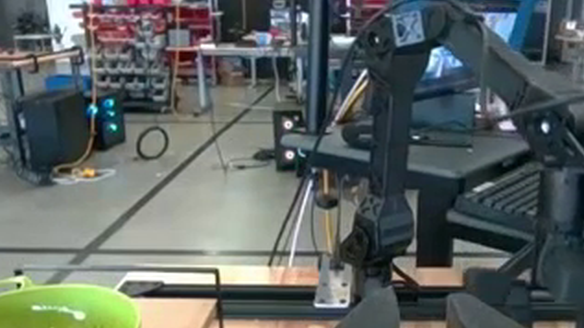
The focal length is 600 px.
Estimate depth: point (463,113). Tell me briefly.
Depth: 1.25 m.

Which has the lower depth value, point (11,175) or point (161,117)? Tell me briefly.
Point (11,175).

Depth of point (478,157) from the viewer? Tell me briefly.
Roughly 1.07 m.

